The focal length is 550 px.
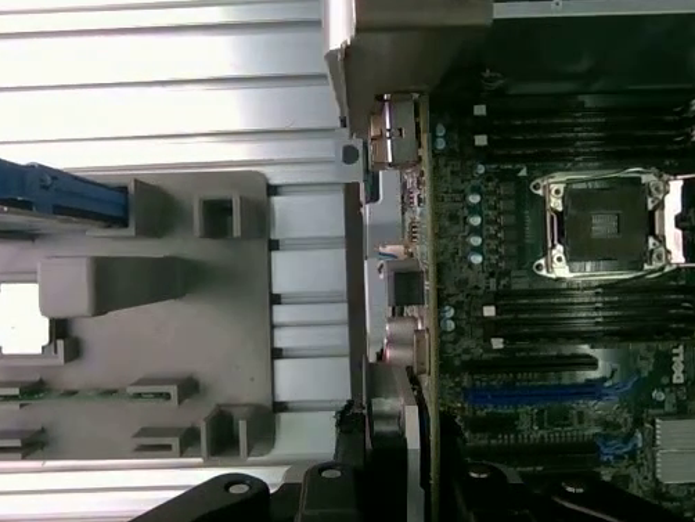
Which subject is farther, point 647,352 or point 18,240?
point 18,240

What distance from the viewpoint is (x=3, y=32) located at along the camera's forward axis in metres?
0.414

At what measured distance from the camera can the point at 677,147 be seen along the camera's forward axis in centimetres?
36.4

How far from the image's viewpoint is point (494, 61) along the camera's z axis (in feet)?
0.982

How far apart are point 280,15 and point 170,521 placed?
382 mm

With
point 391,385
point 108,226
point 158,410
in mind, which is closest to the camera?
point 391,385

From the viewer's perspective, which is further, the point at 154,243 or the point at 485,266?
the point at 154,243

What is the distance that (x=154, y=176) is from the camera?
1.323ft

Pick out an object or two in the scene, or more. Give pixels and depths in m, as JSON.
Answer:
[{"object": "blue drive caddy", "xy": [35, 191], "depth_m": 0.270}, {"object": "green motherboard", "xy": [594, 344], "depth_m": 0.370}, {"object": "grey plastic fixture tray", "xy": [111, 344], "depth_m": 0.405}, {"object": "narrow green memory stick", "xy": [69, 393], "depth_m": 0.395}, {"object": "open silver processor socket", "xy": [594, 226], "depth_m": 0.369}, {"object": "gpu", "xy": [414, 461], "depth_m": 0.118}]

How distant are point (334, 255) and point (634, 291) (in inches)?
8.39

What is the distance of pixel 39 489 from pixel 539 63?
0.458 metres

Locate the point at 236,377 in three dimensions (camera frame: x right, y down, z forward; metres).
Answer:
(-0.081, 0.085, 0.401)

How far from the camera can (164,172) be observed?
40.3 centimetres

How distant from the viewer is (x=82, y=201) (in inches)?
12.49

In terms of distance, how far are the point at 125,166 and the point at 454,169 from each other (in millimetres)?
241

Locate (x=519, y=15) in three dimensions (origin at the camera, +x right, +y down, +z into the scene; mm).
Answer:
(73, -104, 227)

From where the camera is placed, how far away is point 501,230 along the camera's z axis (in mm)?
371

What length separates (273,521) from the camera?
10.1 centimetres
